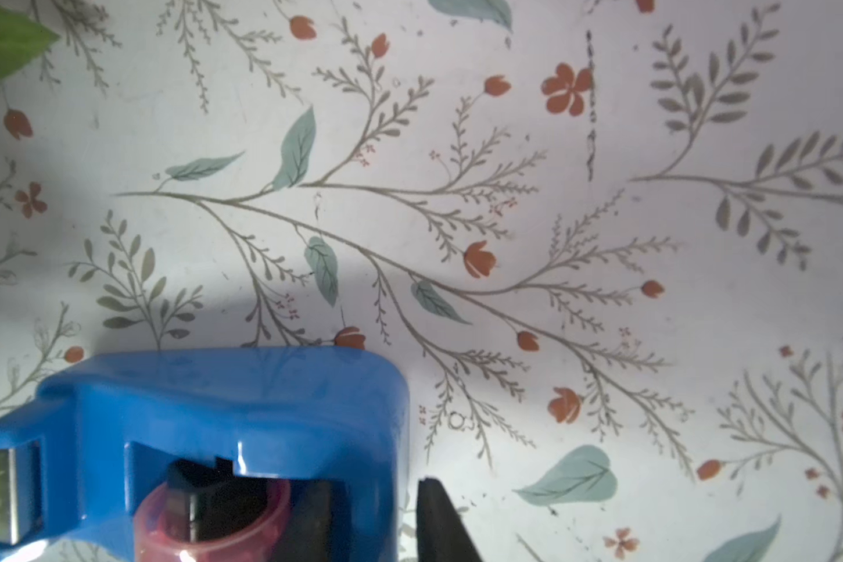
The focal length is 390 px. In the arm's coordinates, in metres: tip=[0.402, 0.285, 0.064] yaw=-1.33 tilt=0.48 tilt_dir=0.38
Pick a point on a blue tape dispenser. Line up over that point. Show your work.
Blue tape dispenser: pixel (148, 463)
Spot straight below the gripper: (376, 503)
Offset right in the image ≈ -0.064 m
Offset up in the image ≈ 0.003 m
Image right, in the arm's axes = (cos(yaw), sin(yaw)) = (cos(-1.33), sin(-1.33)) = (0.238, -0.971)
Image up, in the arm's axes = (-sin(yaw), cos(yaw)) = (0.971, 0.238)
Move = offset right × image right + offset up × image up = -0.064 × (0.238, -0.971) + 0.003 × (0.971, 0.238) = (-0.012, 0.063) m
Goal = tip + move = (0.402, 0.285) + (-0.012, 0.063) = (0.390, 0.348) m
Length of the move = √((-0.012)² + 0.063²) = 0.064 m
Lined up before moving (within 0.02 m)? 0.064 ≥ 0.02, so no
